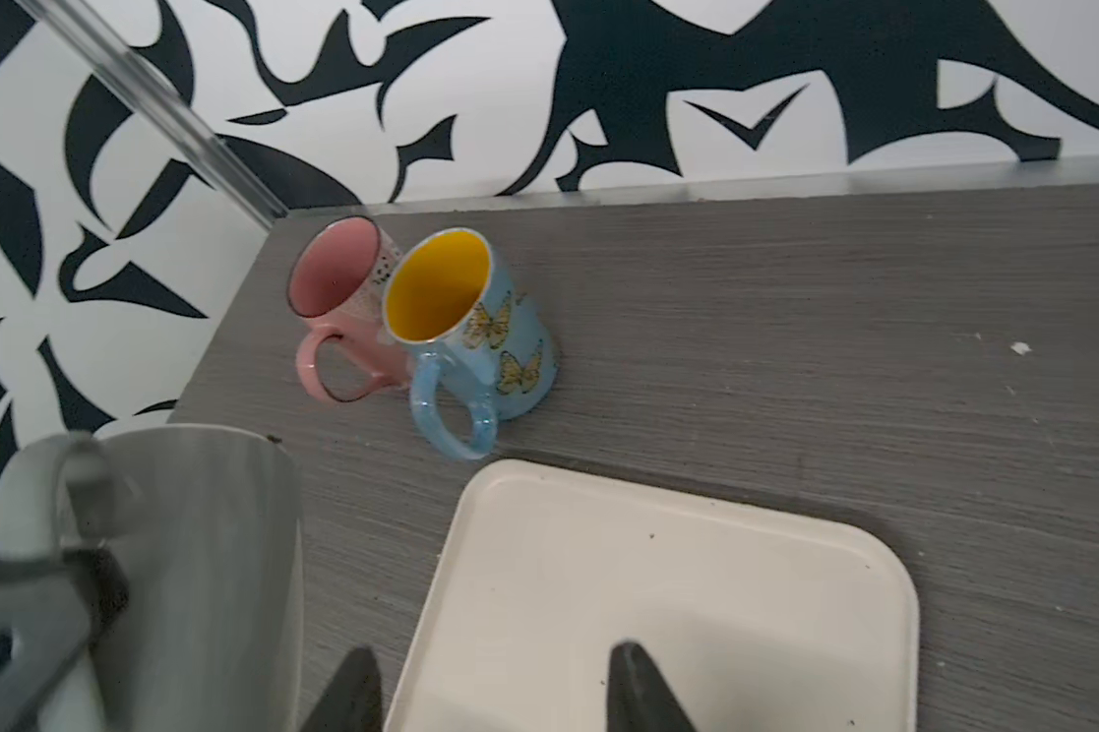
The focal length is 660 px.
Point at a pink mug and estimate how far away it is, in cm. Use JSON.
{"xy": [325, 286], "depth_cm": 51.7}
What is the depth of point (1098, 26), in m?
0.358
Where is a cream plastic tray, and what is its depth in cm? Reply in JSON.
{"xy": [770, 606], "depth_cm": 34.7}
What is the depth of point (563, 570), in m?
0.410
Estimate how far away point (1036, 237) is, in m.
0.386
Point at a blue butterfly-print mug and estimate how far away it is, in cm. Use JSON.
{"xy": [502, 373], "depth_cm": 44.3}
